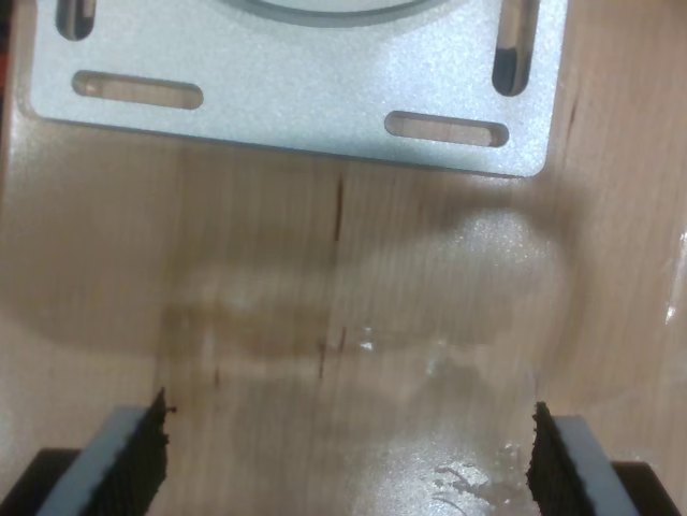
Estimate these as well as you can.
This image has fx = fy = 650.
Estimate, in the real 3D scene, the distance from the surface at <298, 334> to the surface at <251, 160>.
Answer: about 4.6cm
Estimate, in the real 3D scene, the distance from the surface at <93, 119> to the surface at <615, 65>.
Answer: about 12.9cm
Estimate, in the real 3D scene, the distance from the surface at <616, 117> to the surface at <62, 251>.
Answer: about 14.4cm
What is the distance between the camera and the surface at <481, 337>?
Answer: about 17.4cm
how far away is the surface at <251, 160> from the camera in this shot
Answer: about 16.4cm
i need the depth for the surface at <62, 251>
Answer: about 16.5cm
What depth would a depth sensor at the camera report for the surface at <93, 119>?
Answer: about 15.6cm
